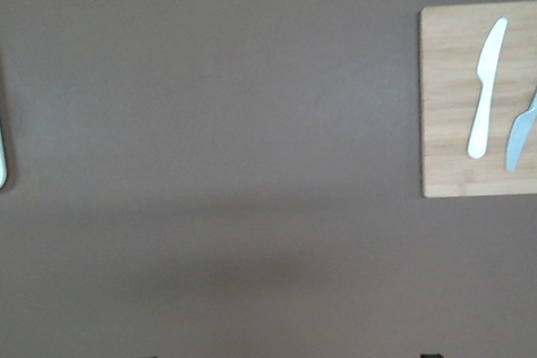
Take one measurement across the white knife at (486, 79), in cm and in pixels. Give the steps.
Physical size ≈ 16.8 cm
Opposite edges: (473, 158), (496, 22)
Apparent size = sqrt((496 - 473)^2 + (158 - 22)^2) = 138 px
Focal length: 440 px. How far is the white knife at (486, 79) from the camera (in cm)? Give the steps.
Distance from the camera = focal length * physical size / apparent size = 440 * 16.8 / 138 = 53.6 cm
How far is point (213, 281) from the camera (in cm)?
61.3
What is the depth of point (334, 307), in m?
0.61
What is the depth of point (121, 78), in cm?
57.8
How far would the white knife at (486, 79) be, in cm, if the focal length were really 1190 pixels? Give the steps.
Distance from the camera = focal length * physical size / apparent size = 1190 * 16.8 / 138 = 144.9 cm
